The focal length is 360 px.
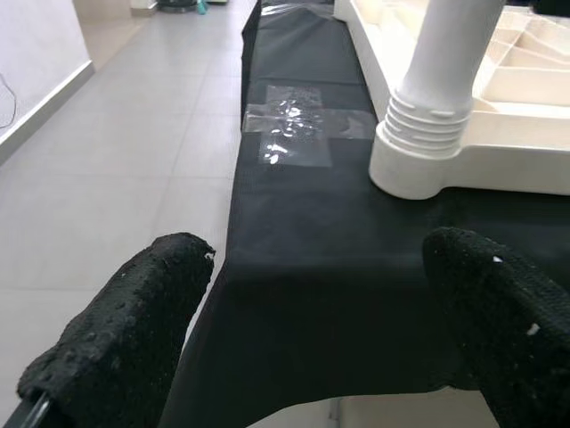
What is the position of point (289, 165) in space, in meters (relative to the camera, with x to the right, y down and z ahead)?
(0.001, -0.038, 0.289)

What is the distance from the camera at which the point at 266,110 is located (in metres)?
0.361

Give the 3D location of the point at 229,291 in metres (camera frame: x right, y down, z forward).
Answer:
(-0.035, 0.046, 0.214)

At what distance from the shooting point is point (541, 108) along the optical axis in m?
0.378

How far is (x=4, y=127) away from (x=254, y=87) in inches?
58.54

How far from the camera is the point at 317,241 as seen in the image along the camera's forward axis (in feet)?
0.753

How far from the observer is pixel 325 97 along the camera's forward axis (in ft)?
1.290

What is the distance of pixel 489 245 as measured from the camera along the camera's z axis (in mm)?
81

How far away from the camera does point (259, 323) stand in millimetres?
228

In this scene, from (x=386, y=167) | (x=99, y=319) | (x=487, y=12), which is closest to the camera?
(x=99, y=319)

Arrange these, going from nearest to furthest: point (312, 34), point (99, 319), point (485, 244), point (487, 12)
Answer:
point (99, 319) < point (485, 244) < point (487, 12) < point (312, 34)

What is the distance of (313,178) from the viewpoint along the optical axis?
0.278 m

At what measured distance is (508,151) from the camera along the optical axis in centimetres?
25.2

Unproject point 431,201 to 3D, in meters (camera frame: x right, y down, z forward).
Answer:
(0.107, -0.009, 0.270)

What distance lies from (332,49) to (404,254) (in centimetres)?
39.3

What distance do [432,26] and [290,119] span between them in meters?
0.164

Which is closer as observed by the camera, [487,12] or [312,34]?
[487,12]

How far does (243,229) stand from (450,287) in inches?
6.29

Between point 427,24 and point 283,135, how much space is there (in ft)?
0.489

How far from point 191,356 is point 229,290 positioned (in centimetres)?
6.4

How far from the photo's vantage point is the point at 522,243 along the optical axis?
24.4 cm

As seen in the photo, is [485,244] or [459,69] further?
[459,69]

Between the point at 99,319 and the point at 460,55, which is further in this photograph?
the point at 460,55
